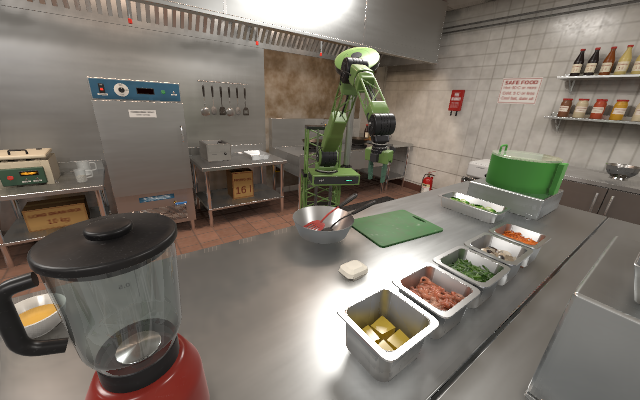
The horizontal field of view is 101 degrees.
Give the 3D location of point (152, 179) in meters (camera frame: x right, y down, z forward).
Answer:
(-1.591, -0.195, 2.528)

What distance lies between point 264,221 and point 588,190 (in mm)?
3242

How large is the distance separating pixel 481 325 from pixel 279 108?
3635 mm

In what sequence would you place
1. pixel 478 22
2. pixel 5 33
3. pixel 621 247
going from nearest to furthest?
1. pixel 621 247
2. pixel 5 33
3. pixel 478 22

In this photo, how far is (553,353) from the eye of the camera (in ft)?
1.586

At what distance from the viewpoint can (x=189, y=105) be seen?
3.124m

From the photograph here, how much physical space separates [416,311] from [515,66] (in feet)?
12.903

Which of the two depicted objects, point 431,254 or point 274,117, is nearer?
point 431,254

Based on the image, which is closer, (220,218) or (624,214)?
(624,214)

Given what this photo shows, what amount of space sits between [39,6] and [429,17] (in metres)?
3.984

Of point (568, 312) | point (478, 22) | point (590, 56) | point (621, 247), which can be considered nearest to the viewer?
point (568, 312)

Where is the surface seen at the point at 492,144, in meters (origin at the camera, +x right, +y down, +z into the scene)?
(2.348, -0.755, 3.622)

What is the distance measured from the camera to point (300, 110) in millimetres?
3998

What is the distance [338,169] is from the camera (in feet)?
6.720

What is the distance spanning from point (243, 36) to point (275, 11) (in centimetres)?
105.9

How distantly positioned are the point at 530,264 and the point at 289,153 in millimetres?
2830

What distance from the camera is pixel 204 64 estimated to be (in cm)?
308.3

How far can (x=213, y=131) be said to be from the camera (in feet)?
11.053

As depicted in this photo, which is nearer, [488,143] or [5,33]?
[5,33]

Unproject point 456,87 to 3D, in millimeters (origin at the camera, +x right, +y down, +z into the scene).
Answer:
(1988, -1638, 3875)

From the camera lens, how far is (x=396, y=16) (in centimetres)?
306.8

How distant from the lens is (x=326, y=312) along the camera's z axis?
723 millimetres

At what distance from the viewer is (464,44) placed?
3.694 m
